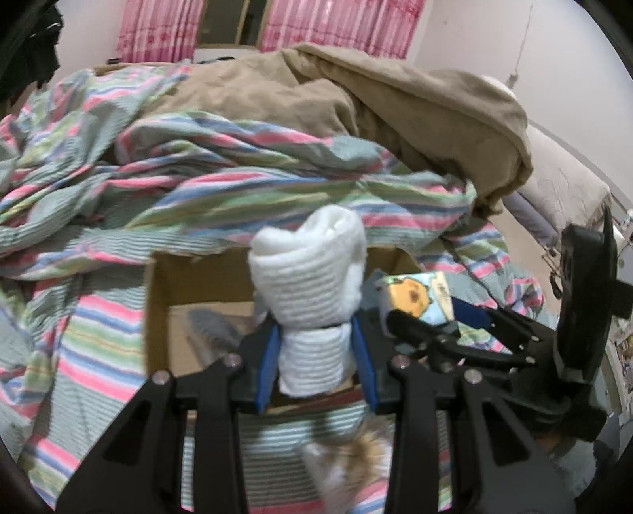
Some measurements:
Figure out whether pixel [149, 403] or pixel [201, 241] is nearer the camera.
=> Pixel [149, 403].
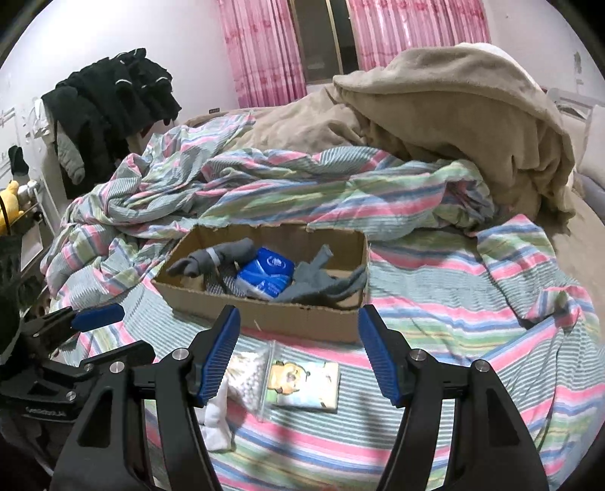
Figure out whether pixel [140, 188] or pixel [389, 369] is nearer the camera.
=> Pixel [389, 369].
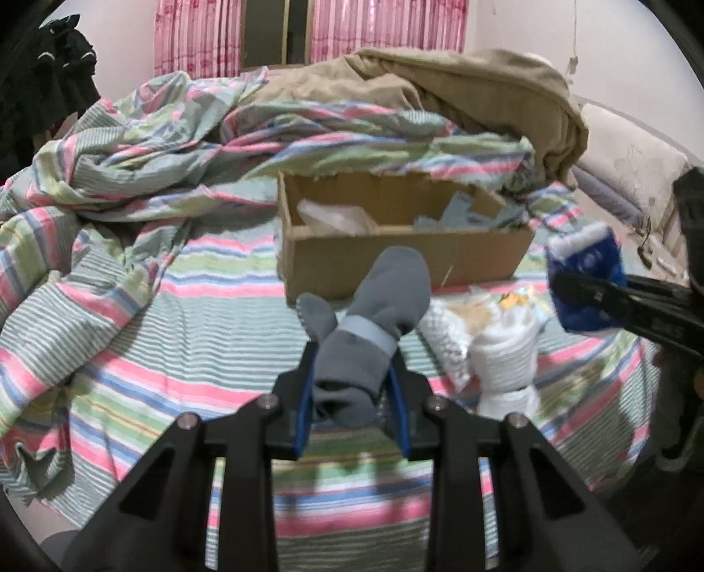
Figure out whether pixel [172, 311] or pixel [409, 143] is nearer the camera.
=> Pixel [172, 311].
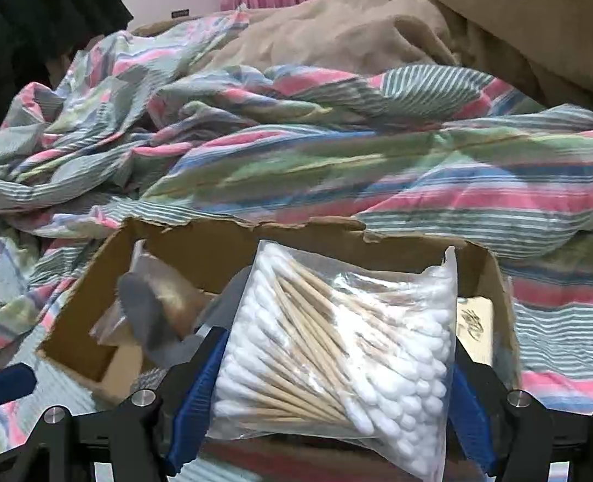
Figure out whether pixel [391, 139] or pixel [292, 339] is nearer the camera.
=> Pixel [292, 339].
